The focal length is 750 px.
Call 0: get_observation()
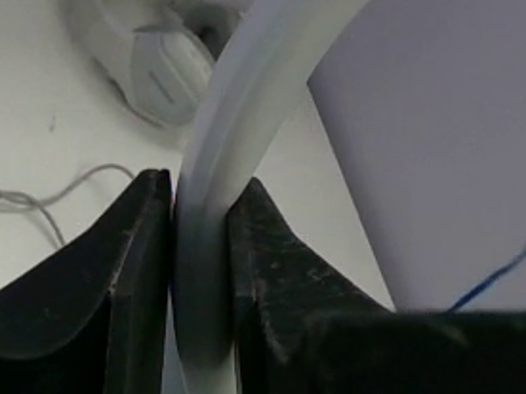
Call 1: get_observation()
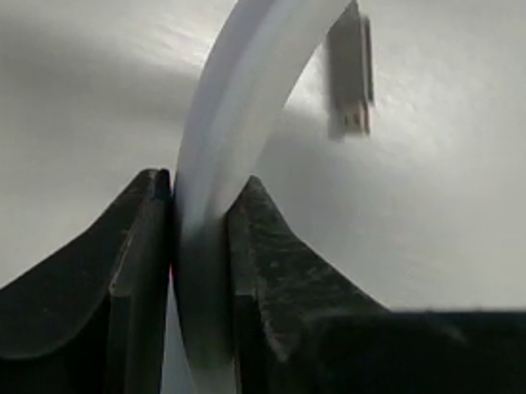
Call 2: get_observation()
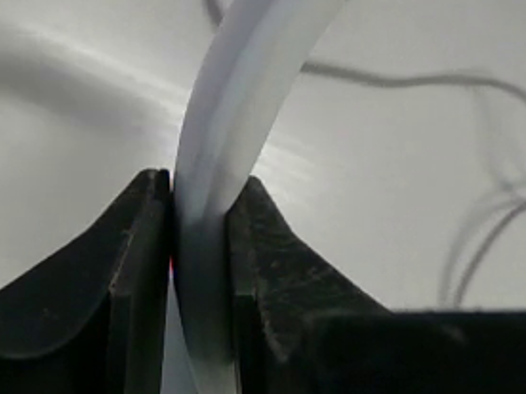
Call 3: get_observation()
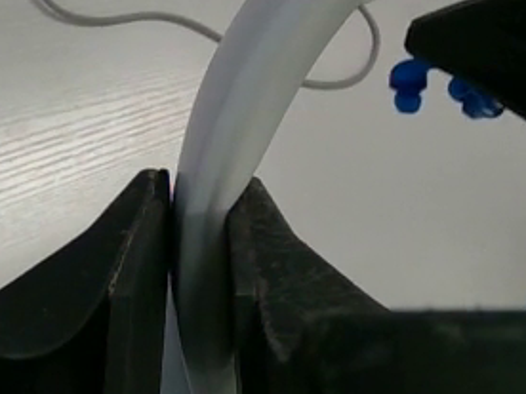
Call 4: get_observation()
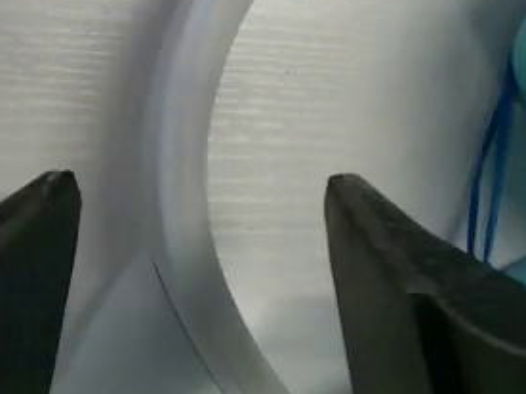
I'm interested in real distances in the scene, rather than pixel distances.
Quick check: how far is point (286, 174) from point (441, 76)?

2 in

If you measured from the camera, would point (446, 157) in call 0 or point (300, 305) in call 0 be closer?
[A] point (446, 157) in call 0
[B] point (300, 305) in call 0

B

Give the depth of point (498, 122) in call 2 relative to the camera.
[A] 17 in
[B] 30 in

A

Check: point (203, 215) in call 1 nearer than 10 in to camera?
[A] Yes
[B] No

A

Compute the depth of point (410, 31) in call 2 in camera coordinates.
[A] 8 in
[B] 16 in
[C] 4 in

B

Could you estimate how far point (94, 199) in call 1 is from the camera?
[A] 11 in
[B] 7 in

A

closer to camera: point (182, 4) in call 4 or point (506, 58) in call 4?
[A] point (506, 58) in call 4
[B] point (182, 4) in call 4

B

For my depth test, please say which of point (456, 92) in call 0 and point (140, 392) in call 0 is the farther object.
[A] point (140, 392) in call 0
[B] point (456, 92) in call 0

B

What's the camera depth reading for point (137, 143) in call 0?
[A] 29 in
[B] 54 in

A

